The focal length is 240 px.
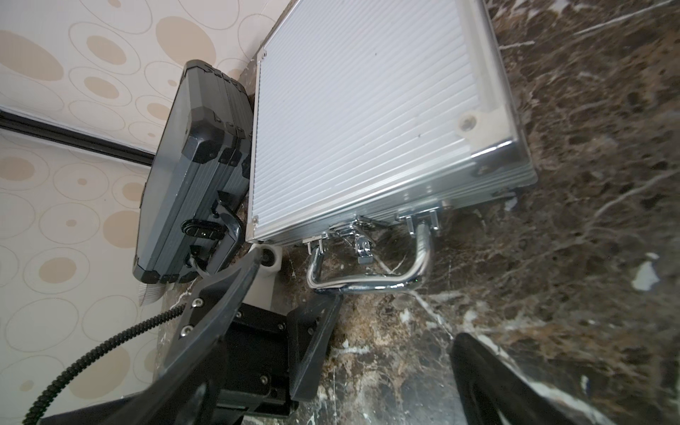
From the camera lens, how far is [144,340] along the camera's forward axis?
25.43 inches

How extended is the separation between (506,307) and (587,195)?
0.209ft

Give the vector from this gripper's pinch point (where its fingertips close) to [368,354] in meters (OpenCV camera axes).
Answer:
(0.022, 0.051, 0.085)

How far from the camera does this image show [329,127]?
160mm

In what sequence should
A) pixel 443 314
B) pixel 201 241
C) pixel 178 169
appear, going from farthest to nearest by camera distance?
pixel 201 241 → pixel 178 169 → pixel 443 314

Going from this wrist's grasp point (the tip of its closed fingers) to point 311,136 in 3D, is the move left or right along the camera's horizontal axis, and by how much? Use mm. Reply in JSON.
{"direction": "left", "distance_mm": 20}

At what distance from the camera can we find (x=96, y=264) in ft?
2.059

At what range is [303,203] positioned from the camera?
0.165 m

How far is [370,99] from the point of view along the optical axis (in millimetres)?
137

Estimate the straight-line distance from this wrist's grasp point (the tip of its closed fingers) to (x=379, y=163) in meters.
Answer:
0.082

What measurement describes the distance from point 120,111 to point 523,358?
2.885 feet

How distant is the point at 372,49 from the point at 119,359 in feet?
2.832

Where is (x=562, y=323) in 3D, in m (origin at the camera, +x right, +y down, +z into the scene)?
(0.106, 0.049, 0.111)

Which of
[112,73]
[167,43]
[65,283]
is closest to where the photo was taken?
[167,43]

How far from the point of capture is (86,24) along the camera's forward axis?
437 mm

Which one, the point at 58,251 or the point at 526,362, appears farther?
the point at 58,251

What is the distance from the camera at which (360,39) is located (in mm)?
155

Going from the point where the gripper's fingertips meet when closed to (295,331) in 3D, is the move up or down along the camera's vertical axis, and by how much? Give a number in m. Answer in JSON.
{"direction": "down", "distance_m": 0.043}

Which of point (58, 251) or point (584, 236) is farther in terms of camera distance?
point (58, 251)

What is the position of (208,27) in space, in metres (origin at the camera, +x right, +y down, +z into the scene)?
(-0.253, -0.336, 0.464)

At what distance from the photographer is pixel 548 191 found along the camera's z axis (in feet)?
0.405

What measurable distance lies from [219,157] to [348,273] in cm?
22.6

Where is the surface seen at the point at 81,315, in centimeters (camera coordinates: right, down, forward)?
(-63.1, 23.9, 58.2)

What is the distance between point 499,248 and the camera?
0.134 metres

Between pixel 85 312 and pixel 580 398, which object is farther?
pixel 85 312

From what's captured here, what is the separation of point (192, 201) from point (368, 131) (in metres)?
0.308

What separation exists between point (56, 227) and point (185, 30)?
0.568 metres
